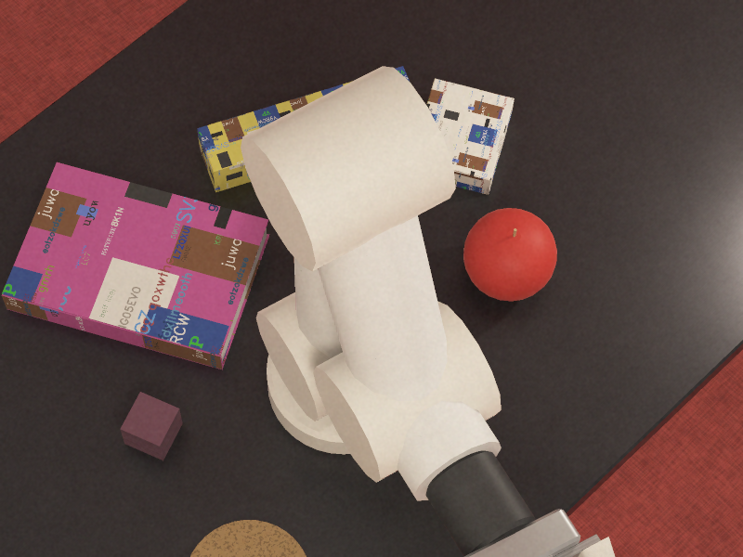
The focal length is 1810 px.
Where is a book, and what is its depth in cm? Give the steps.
Position in the image: (137, 265)
Edges: (27, 233), (247, 295)
Span in pixels = √((247 - 27)² + (295 - 233)²) = 229 px
True span ≈ 18.7 cm
Depth = focal length × true span / span in pixels = 1810 × 18.7 / 229 = 147.8 cm
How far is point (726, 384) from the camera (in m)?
2.471
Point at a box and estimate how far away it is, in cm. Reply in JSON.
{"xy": [471, 130], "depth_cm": 152.4}
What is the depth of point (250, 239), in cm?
147.5
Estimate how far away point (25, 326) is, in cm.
147.0
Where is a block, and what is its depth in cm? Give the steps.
Position in the image: (151, 426)
Edges: (139, 450), (163, 402)
Span in pixels = √((163 - 139)² + (450 - 402)²) = 54 px
True span ≈ 4.3 cm
Depth = focal length × true span / span in pixels = 1810 × 4.3 / 54 = 144.1 cm
